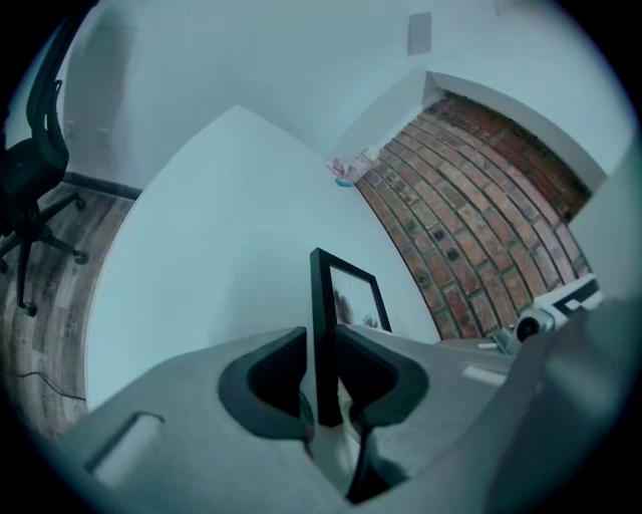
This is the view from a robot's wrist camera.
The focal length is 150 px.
[request] camera to the spot at pixel [321, 292] distance pls
I need it in inches. Just the number.
[reply] 4.9
[request] Need depth of the spot at pixel [340, 157] from the camera. I need it in inches. Just the number.
[reply] 25.3
[request] Range to the spot at pixel [304, 292]? I need it in inches. Just the number.
[reply] 5.0
[request] Quick one: depth of the spot at pixel [265, 302]? I need it in inches. Just the number.
[reply] 3.9
[request] please estimate depth for the spot at pixel [332, 212]
I need it in inches. Just the number.
[reply] 11.1
[request] Give an estimate of the distance between the spot at pixel [245, 189] and the spot at pixel [304, 292]. I need it in inches. Just the number.
[reply] 5.1
[request] Need to know how much deeper the spot at pixel [376, 172] is than the spot at pixel [245, 189]. I need it in inches. Just the number.
[reply] 18.9
